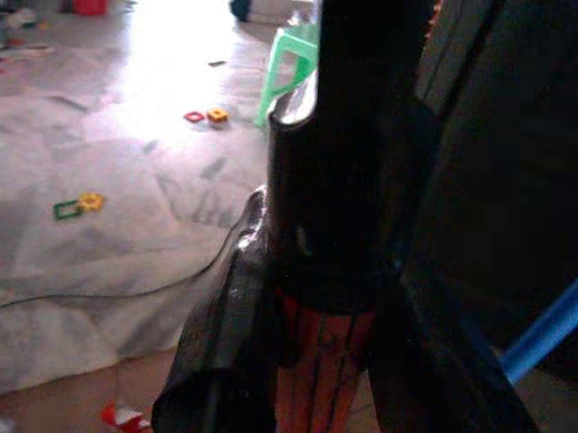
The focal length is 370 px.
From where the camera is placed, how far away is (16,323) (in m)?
0.835

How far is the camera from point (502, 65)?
594 mm

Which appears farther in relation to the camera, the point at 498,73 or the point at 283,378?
the point at 498,73

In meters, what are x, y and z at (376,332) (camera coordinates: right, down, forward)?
(0.018, 0.024, 0.077)

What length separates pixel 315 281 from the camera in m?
0.063

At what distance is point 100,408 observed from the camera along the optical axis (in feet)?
2.463

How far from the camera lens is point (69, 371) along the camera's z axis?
2.585ft

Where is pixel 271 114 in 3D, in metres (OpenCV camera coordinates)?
(-0.004, -0.019, 0.067)

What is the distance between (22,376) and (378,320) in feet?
3.156

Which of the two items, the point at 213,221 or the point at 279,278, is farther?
the point at 213,221

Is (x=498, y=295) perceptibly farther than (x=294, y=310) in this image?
Yes

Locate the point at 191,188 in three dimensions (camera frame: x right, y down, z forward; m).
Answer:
(-0.336, -0.092, 1.239)

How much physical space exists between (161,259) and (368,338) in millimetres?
1012

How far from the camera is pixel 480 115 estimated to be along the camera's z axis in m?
0.653

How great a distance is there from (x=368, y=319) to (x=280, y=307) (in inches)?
0.64

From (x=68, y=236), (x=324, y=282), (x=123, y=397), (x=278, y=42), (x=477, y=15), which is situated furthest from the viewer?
(x=278, y=42)

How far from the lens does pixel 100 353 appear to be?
0.819 m

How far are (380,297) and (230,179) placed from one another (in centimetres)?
126.8

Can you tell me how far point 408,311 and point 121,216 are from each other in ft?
3.814

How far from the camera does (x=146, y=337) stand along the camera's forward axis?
0.852 metres

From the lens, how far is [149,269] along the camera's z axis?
980mm

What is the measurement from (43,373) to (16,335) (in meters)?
0.118

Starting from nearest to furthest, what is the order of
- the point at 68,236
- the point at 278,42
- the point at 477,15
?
the point at 477,15
the point at 68,236
the point at 278,42
